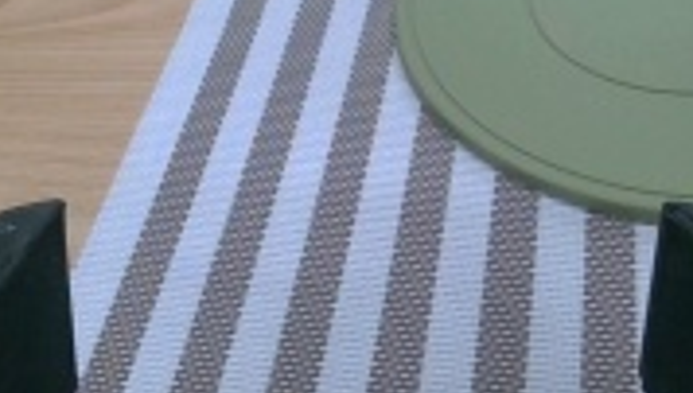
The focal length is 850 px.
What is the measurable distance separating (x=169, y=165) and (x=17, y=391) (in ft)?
0.535

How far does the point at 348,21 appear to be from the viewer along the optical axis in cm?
26.8

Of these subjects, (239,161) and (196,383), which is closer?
(196,383)

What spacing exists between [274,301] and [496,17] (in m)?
0.111

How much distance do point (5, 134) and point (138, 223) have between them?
0.206ft

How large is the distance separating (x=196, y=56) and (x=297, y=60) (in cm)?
3.3

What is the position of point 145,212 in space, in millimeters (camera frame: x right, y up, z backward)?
(-55, -4, -229)

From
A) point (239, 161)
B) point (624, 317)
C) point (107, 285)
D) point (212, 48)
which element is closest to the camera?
point (624, 317)

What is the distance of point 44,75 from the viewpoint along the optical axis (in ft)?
0.889

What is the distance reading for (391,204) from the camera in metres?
0.222

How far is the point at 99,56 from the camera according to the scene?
0.273m

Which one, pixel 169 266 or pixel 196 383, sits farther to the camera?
pixel 169 266

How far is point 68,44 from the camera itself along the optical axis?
279 mm

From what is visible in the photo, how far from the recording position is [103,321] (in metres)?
0.209

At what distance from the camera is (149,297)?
0.694ft

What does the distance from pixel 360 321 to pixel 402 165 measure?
49 millimetres

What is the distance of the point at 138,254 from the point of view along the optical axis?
0.220m

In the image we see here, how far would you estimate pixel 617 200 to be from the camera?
0.210 metres

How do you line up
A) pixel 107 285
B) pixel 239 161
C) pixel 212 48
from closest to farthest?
pixel 107 285 → pixel 239 161 → pixel 212 48

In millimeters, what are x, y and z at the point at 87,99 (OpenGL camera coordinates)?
(-82, 31, -261)

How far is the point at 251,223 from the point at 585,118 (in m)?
0.092

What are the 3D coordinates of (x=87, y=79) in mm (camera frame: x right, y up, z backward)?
(-83, 38, -267)

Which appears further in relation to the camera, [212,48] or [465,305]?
[212,48]
